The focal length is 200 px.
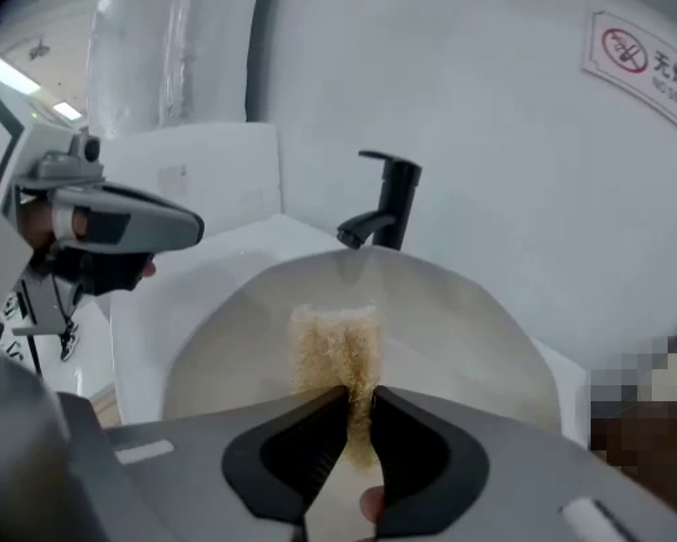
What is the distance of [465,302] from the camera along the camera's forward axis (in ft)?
0.601

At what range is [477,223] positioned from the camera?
0.794ft

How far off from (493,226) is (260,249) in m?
0.403

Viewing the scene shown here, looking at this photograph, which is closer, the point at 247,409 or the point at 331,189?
the point at 247,409

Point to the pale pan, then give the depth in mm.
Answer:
(471,339), 169 mm

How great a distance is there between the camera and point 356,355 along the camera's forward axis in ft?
0.338

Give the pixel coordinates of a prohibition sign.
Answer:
[664,75]

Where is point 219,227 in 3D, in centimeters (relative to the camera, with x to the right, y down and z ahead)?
(-28.6, -10.7, 45.5)

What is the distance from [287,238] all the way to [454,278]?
342 millimetres

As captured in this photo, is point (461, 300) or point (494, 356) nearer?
point (494, 356)

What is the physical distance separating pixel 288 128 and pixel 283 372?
1.658 ft

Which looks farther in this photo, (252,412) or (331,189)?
(331,189)

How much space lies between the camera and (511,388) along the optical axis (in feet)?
0.382

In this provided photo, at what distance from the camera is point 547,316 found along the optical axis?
0.195 metres

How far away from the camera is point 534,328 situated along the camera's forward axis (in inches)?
8.37

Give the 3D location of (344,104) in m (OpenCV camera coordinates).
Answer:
(0.004, -0.307, 0.318)

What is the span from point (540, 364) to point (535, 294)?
14.8 centimetres

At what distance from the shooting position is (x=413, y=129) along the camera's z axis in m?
0.259

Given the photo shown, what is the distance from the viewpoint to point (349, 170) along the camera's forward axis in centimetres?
36.5
